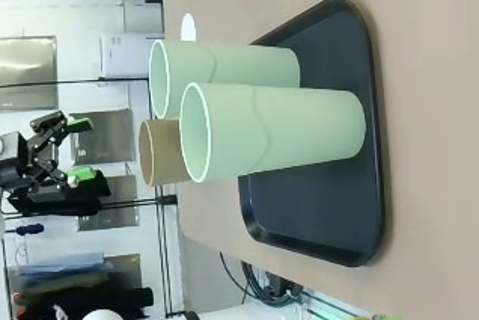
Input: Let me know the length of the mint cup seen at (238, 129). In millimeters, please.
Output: 171 mm
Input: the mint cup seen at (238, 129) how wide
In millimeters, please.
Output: 71 mm
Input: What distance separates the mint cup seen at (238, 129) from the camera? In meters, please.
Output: 0.444 m
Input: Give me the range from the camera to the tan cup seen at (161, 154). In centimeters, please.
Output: 66.5 cm
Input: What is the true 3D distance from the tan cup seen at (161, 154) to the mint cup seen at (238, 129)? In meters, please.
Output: 0.236 m
